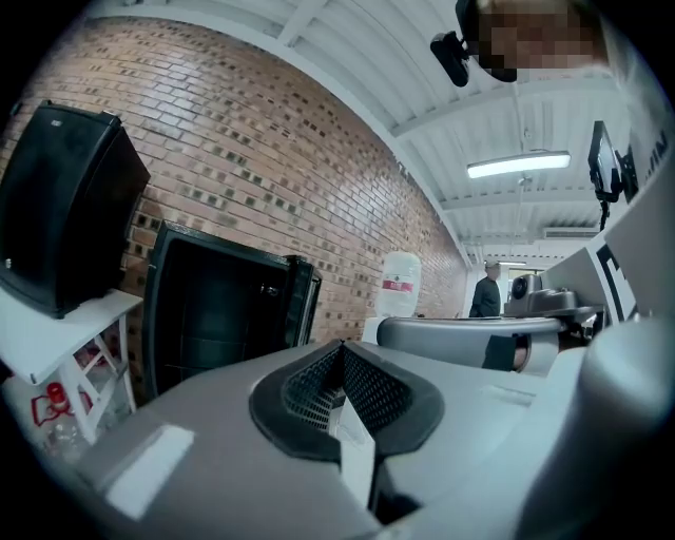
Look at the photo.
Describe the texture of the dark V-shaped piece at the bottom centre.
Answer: A mesh of small holes
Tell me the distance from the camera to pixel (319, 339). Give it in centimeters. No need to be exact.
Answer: The depth of pixel (319, 339) is 93 cm.
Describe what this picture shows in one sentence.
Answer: A fisheye view of a room with a brick wall, a black speaker on a white stand, a large dark open-fronted box, pale grey equipment in the foreground, and a person standing in the background.
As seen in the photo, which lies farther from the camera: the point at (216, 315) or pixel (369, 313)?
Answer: When the point at (216, 315) and pixel (369, 313) are compared by camera distance, the farther is pixel (369, 313).
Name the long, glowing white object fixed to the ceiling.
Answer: A light fixture
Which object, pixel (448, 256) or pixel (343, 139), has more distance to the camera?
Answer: Between pixel (448, 256) and pixel (343, 139), the one lying at greater depth is pixel (448, 256).
